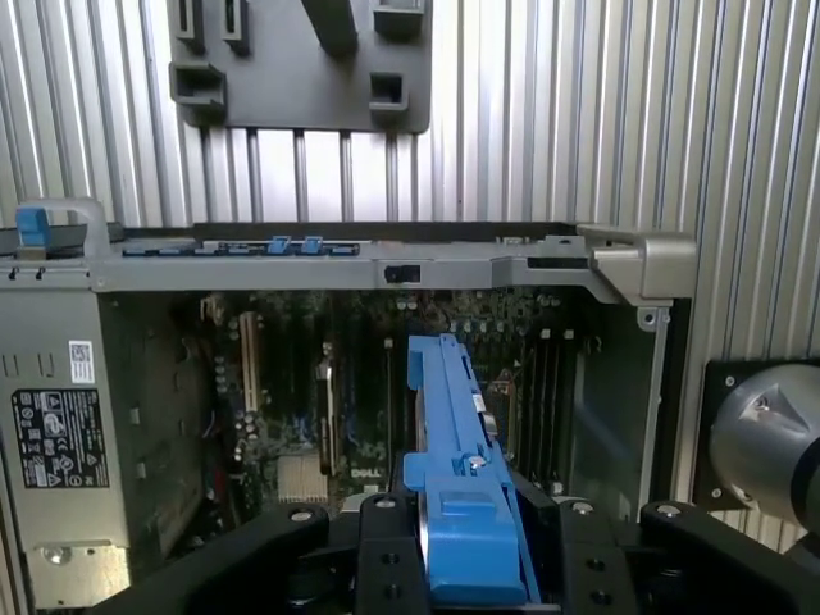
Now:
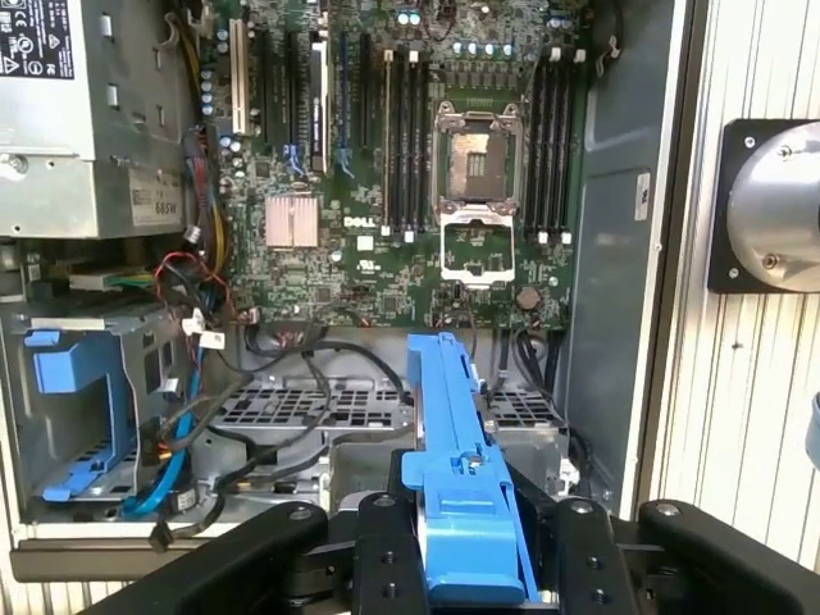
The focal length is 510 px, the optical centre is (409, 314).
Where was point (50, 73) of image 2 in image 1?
[88, 484]
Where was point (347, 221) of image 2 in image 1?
[354, 472]
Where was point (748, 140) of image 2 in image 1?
[729, 379]
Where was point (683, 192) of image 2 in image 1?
hidden
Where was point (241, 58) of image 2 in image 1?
[251, 347]
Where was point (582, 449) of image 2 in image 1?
out of view
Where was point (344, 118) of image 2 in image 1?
[348, 388]
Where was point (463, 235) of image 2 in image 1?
hidden
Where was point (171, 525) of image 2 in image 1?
out of view
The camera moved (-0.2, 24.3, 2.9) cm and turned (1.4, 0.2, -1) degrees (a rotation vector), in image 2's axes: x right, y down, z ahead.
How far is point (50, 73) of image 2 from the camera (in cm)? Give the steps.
In image 1: (88, 484)
Lens distortion: small
Corrected for the turn = (88, 484) rotated by (-1.4, -0.2, 1) degrees = (80, 493)
Shift in y = 493 - 73 = 420 px
Pixels from centre = 493 - 314 = 179 px
Depth = (focal length * move down - pixels from centre * move ahead) / shift = (510 * 24.3 - 179 * 2.9) / 420 = (12393 - 519.1) / 420 = 11873.9 / 420 = 28.3 cm
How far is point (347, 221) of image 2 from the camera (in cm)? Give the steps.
In image 1: (354, 472)
Lens distortion: small
Corrected for the turn = (354, 472) rotated by (-1.4, -0.2, 1) degrees = (349, 485)
Shift in y = 485 - 221 = 264 px
Pixels from centre = 485 - 314 = 171 px
Depth = (focal length * move down - pixels from centre * move ahead) / shift = (510 * 24.3 - 171 * 2.9) / 264 = (12393 - 495.9) / 264 = 11897.1 / 264 = 45.1 cm
